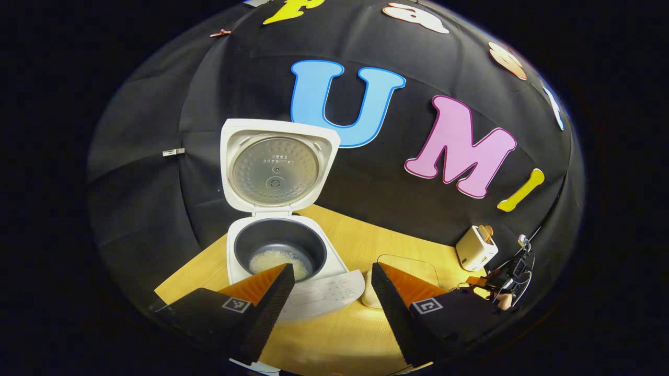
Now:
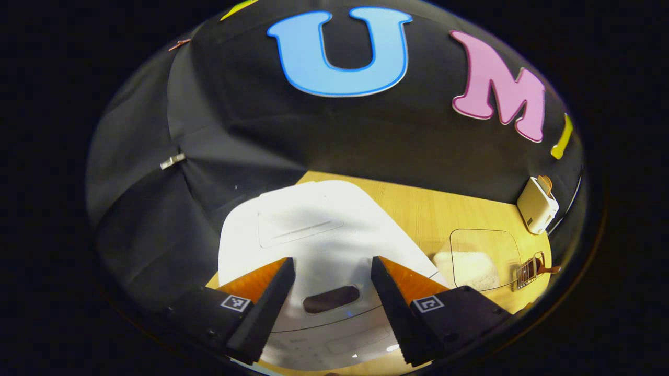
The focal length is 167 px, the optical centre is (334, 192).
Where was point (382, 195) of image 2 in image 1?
[337, 224]
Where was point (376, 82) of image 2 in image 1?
[352, 140]
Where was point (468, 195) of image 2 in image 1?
[410, 234]
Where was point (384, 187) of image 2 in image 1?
[340, 218]
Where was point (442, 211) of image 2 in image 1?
[382, 243]
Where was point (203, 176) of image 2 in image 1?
[194, 173]
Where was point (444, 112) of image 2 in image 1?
[397, 169]
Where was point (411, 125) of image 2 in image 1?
[369, 175]
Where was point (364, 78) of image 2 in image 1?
[344, 134]
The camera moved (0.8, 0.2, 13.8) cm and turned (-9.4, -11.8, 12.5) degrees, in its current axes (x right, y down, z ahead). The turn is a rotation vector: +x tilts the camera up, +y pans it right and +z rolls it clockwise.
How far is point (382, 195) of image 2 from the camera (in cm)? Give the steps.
Same point in image 1: (337, 224)
Lens distortion: small
With the camera's turn undone = (337, 224) rotated by (9.4, 11.8, -12.5) degrees = (376, 192)
Disparity in x = 376 − 382 = -6 px, too small to triangulate
Estimated depth ≈ 53.8 cm
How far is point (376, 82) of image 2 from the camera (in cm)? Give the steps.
Same point in image 1: (352, 140)
Lens distortion: too large to triangulate
Estimated depth ≈ 28.1 cm
